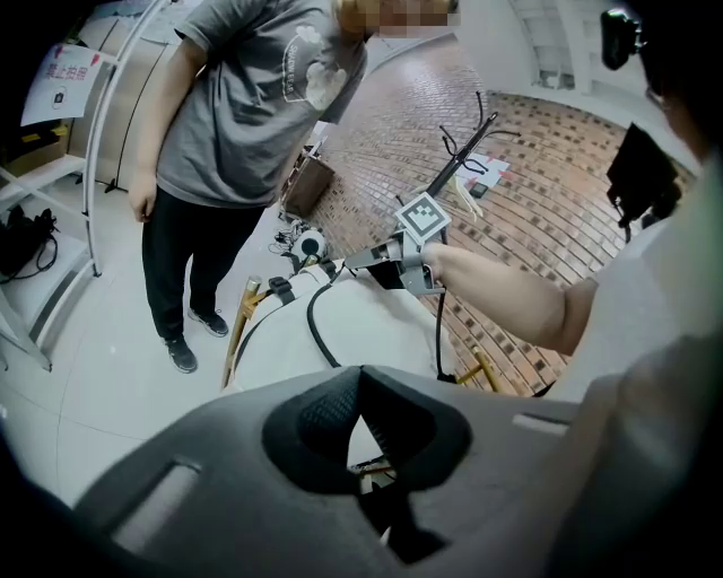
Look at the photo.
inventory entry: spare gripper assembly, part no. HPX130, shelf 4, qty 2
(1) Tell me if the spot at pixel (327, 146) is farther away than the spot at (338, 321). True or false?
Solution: True
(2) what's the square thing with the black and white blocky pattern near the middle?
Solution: it's a fiducial marker, the kind a camera uses for tracking.
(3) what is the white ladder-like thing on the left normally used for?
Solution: climbing to reach high places
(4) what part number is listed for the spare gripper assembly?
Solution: the part number listed is HPX130.
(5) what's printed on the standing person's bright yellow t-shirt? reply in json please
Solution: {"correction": "the t-shirt is grey, not bright yellow", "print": "a white cloud-like design with some lettering"}
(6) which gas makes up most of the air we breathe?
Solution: nitrogen
